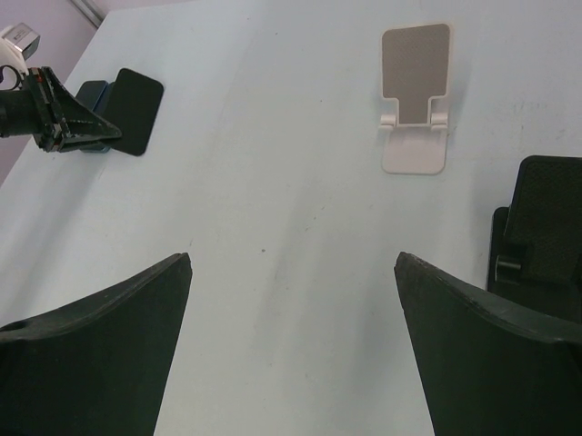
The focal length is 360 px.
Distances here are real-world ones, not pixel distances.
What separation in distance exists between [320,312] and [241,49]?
0.45 metres

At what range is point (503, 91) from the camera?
400 millimetres

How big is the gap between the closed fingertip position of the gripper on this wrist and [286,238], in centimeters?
26.9

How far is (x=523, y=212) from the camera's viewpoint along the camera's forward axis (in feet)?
0.81

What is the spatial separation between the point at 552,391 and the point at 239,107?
0.53 metres

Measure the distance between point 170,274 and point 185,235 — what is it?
0.36 m

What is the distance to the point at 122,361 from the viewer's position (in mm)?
92

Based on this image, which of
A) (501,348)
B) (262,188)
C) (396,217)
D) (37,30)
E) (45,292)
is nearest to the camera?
(501,348)

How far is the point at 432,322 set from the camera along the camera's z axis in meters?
0.11

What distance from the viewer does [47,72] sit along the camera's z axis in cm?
46.5

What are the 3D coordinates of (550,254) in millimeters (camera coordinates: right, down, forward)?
(184, 24, 253)

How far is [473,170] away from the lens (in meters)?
0.38

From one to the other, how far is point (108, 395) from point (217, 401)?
0.32 metres

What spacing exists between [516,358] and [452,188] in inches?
13.26

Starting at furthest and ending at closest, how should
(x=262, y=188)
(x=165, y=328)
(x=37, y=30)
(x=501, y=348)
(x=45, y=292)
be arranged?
(x=37, y=30)
(x=45, y=292)
(x=262, y=188)
(x=165, y=328)
(x=501, y=348)

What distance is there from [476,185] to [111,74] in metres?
0.68

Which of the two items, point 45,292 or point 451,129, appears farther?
point 45,292

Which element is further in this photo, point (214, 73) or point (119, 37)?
point (119, 37)

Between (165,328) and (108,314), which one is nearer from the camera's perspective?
(108,314)

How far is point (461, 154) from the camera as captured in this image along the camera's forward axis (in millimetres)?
387

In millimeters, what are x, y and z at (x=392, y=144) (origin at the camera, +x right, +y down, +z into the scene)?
(113, -89, 414)

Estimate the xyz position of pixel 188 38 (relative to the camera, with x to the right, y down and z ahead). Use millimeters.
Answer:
(-197, -338, 652)

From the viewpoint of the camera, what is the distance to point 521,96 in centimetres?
39.0

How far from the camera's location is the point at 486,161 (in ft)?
1.23

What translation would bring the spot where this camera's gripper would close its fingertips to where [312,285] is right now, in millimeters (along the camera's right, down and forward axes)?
(20, 53, 235)

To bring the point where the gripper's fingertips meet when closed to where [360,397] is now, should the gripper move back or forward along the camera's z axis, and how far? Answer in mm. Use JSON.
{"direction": "forward", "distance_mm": 178}

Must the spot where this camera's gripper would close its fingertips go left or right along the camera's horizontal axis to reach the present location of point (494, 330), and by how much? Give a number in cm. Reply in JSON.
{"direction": "right", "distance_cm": 4.4}
